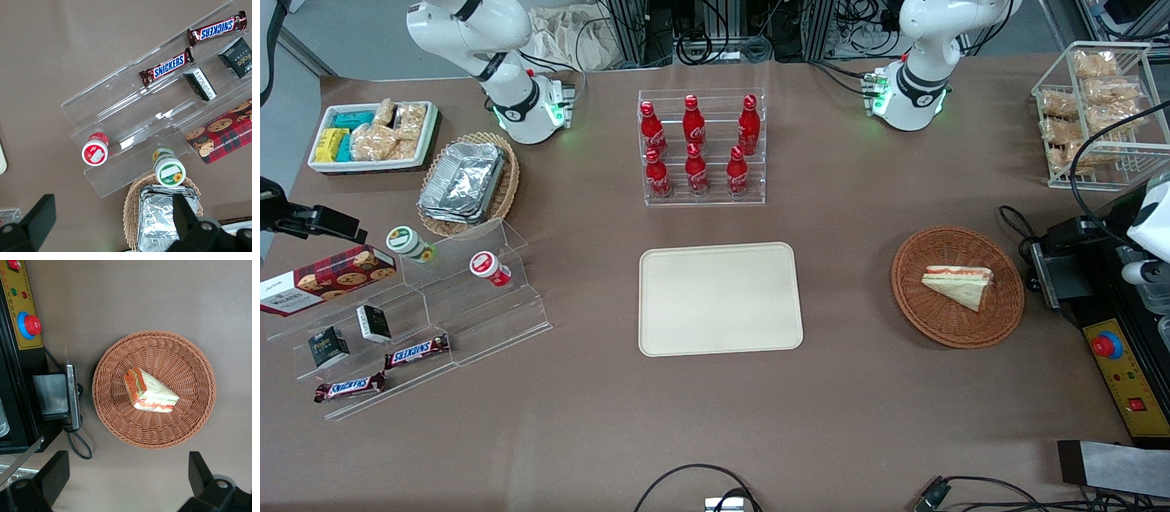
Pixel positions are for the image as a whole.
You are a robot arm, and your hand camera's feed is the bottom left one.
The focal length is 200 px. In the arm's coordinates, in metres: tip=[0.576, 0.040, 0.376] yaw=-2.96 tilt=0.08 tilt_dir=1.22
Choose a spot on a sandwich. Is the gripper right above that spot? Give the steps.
Sandwich: pixel (153, 394)
Spot straight below the gripper: (144, 384)
Gap right in the picture ≈ 0.018 m
Gap up in the picture ≈ -0.020 m
Picture right, in the arm's axes = (cos(yaw), sin(yaw)) = (cos(-2.96), sin(-2.96)) = (-0.984, -0.181)
Picture up, in the arm's axes = (-sin(yaw), cos(yaw)) = (0.181, -0.984)
Move = gap right × picture right + gap up × picture up = 0.018 × (-0.984, -0.181) + (-0.020) × (0.181, -0.984) = (-0.021, 0.016) m
Goal = tip + move = (0.576, 0.040) + (-0.021, 0.016) = (0.555, 0.056) m
Distance to move = √((-0.021)² + 0.016²) = 0.026 m
Lined up (within 0.02 m)? 0.026 ≥ 0.02, so no
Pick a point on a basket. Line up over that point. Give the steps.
Basket: pixel (186, 354)
Spot straight below the gripper: (144, 384)
Gap right in the picture ≈ 0.098 m
Gap up in the picture ≈ 0.055 m
Picture right, in the arm's axes = (cos(yaw), sin(yaw)) = (cos(-2.96), sin(-2.96)) = (-0.984, -0.181)
Picture up, in the arm's axes = (-sin(yaw), cos(yaw)) = (0.181, -0.984)
Move = gap right × picture right + gap up × picture up = 0.098 × (-0.984, -0.181) + 0.055 × (0.181, -0.984) = (-0.086, -0.072) m
Goal = tip + move = (0.576, 0.040) + (-0.086, -0.072) = (0.490, -0.032) m
Distance to move = √((-0.086)² + (-0.072)²) = 0.112 m
Lined up to begin with (within 0.02 m)? 0.112 ≥ 0.02, so no
